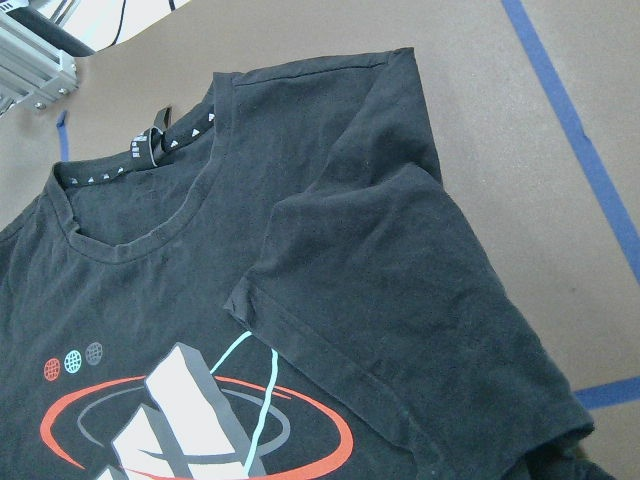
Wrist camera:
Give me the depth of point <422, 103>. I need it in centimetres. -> Roughly 29.0 centimetres.
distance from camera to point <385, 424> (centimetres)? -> Roughly 25.0 centimetres.
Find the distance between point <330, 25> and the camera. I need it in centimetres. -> Roughly 35.4 centimetres.
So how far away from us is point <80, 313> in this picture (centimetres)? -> Roughly 37.6 centimetres.
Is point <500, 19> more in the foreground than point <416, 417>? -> No.
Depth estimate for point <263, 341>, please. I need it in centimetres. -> Roughly 29.9 centimetres.
